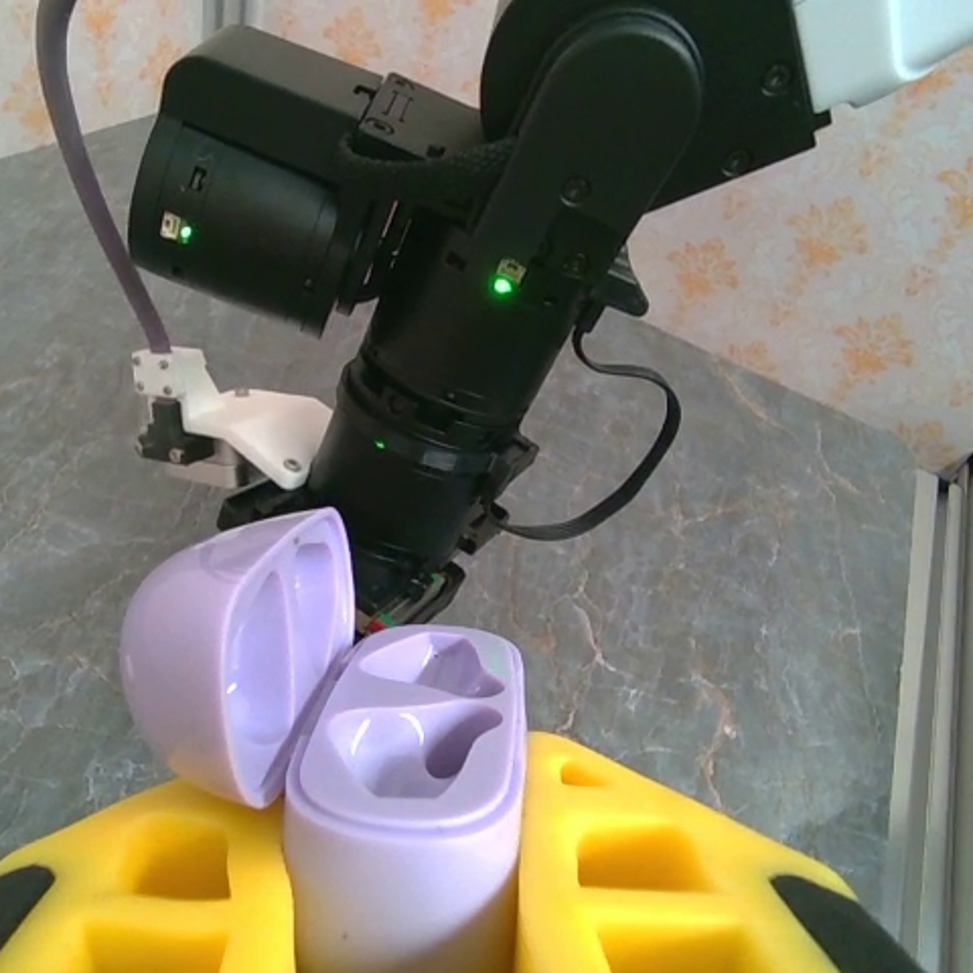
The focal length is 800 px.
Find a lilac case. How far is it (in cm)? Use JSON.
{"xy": [392, 738], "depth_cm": 7.7}
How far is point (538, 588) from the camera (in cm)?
40.6
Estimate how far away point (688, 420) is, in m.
0.544
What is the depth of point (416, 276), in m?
0.223
